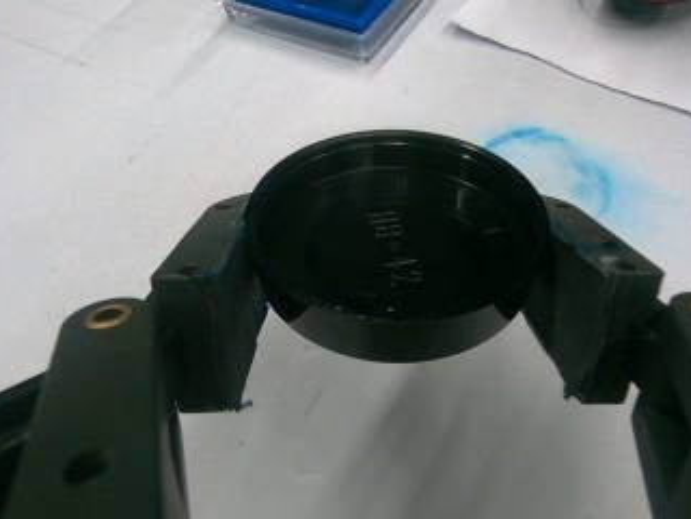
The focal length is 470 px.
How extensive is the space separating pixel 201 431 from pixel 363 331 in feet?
0.316

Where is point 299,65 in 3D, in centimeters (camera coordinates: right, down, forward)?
(-2.1, -8.9, 21.7)

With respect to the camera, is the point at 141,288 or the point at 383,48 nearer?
the point at 141,288

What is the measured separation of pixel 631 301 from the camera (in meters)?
0.063

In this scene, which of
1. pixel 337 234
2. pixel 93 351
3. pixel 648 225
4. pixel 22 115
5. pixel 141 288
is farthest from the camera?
pixel 22 115

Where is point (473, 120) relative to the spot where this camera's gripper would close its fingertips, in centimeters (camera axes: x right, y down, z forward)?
(4.1, -5.0, 7.3)

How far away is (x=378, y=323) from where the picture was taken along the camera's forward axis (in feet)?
0.219

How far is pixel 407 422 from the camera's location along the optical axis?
131mm

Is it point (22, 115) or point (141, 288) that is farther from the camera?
point (22, 115)

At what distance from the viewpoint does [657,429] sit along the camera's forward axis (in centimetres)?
6.2

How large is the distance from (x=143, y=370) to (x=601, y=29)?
0.214 m

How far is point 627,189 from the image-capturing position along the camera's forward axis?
15.2cm

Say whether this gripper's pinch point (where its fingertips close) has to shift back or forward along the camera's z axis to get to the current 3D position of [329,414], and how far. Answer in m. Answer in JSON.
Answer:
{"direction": "forward", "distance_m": 0.030}

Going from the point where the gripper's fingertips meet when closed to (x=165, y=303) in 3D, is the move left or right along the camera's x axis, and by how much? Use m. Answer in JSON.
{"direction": "left", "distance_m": 0.036}

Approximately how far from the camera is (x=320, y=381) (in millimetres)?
143

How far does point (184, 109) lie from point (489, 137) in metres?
0.138

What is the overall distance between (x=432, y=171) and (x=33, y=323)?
0.161m

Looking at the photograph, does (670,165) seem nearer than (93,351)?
No

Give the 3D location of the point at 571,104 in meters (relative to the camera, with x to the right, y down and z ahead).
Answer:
(0.086, -0.059, 0.174)

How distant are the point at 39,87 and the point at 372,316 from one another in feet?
0.871

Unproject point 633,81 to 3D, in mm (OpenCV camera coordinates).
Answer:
(109, -68, 172)

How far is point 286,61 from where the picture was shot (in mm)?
220

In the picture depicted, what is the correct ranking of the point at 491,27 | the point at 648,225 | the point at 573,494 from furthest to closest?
the point at 491,27 → the point at 648,225 → the point at 573,494

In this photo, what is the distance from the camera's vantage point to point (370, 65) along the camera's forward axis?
0.679ft

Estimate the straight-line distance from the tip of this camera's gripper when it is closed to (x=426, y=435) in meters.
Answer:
0.059

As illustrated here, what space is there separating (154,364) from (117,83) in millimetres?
224

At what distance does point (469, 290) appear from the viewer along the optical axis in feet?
0.270
